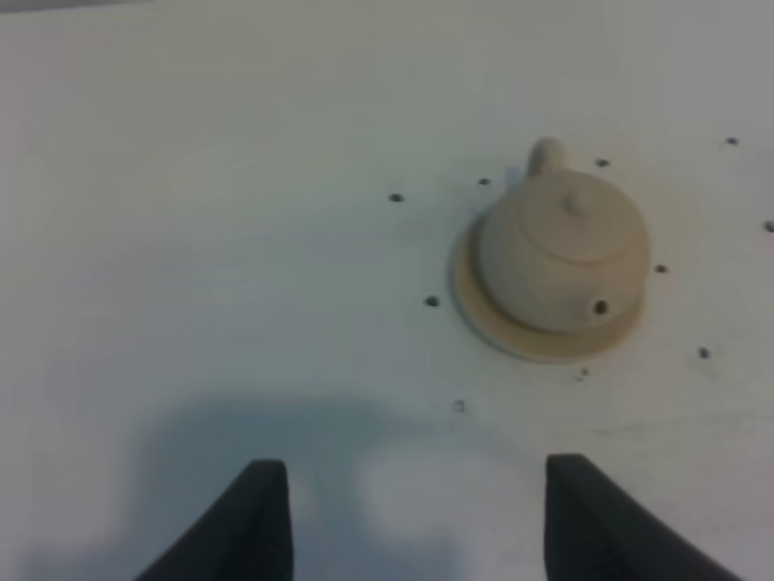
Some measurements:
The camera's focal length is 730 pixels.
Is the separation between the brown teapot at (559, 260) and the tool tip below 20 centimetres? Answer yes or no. no
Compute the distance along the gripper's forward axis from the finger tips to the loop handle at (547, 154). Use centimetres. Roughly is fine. 30
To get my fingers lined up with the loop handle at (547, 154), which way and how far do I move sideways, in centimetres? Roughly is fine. 8 right
